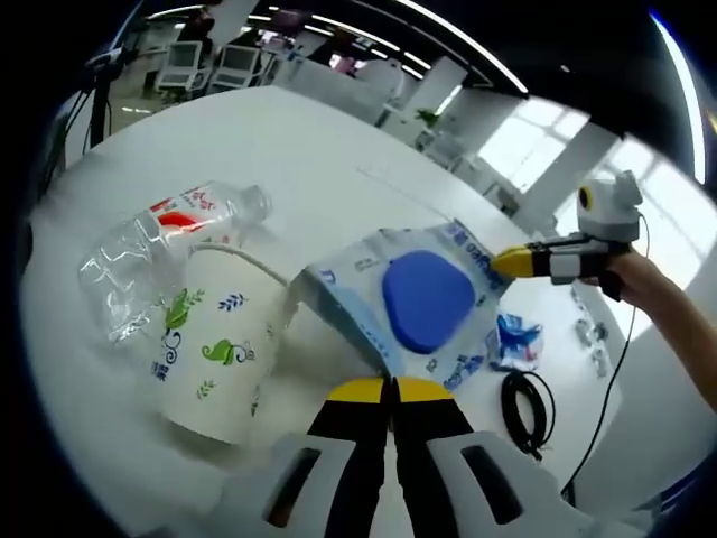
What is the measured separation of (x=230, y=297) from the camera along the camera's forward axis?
8.6 cm

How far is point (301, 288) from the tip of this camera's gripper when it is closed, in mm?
60

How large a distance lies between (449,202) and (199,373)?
0.644 meters

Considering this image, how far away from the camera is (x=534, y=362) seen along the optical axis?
1.023 feet

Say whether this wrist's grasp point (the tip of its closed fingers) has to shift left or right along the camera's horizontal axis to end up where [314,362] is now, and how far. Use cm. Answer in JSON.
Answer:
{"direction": "left", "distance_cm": 4.4}

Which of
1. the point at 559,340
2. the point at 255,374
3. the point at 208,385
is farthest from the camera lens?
the point at 559,340

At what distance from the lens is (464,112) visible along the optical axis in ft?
14.532

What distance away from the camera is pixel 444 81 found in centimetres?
384.9

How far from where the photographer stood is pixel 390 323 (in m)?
0.148

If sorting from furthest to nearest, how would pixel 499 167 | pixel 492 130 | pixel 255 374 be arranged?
pixel 492 130 > pixel 499 167 > pixel 255 374

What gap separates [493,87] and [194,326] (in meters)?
6.026

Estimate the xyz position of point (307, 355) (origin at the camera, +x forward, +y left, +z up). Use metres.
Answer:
(0.153, 0.052, -0.056)

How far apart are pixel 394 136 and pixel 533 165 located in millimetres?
2053

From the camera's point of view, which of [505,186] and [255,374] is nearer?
[255,374]

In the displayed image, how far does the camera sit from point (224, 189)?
0.134 m

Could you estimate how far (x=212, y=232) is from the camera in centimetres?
11.6

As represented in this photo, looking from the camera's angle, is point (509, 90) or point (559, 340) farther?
point (509, 90)

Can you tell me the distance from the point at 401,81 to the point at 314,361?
2805mm

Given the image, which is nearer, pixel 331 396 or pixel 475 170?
pixel 331 396

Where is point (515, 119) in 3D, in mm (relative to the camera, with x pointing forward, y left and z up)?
(3075, -2418, 2805)

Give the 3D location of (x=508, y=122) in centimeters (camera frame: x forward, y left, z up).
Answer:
(323.8, -232.5, 280.3)

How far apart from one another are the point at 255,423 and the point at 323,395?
50 millimetres

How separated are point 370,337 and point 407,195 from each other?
0.397 metres

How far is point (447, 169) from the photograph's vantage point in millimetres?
2947

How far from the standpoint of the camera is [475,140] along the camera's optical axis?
3938 millimetres

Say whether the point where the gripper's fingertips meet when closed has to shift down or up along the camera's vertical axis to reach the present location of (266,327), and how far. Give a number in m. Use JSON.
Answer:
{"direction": "up", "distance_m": 0.027}

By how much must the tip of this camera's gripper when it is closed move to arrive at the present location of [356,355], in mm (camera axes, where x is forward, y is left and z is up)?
(49, 16, -11)
